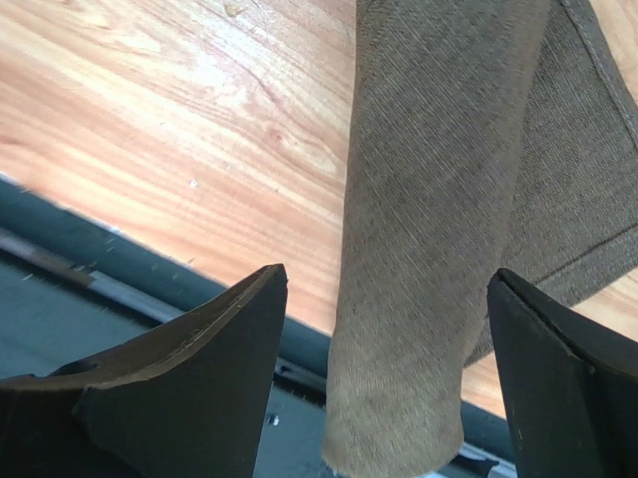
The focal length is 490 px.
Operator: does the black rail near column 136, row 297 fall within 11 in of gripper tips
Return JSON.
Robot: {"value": true}
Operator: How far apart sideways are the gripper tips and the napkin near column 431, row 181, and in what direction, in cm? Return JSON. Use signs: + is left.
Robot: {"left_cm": -1.6}
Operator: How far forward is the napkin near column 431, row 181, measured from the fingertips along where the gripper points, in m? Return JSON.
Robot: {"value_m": 0.035}
